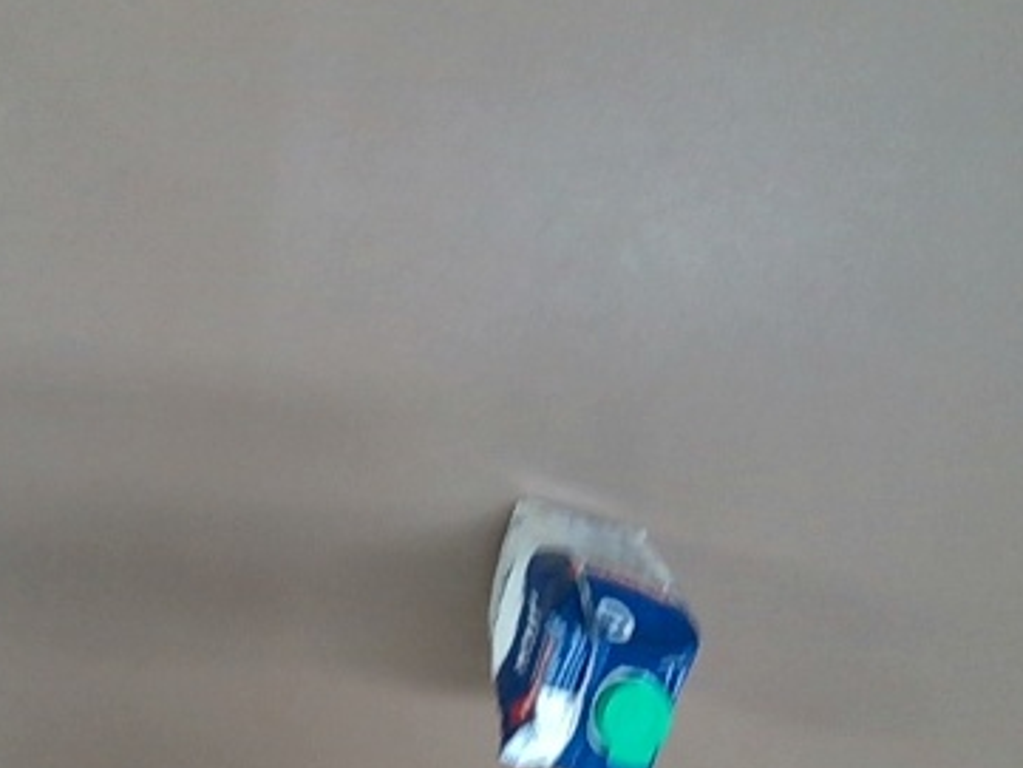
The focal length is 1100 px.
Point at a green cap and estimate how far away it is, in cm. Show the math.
Pixel: (633, 715)
Opposite edges: (596, 724), (670, 724)
Apparent size = 670 - 596 = 74 px
True size ~ 2.9 cm
Distance from the camera = focal length * true size / apparent size = 1100 * 2.9 / 74 = 43.1 cm
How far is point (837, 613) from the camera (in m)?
0.619
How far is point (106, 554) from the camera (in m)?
0.642
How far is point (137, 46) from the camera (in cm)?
58.5
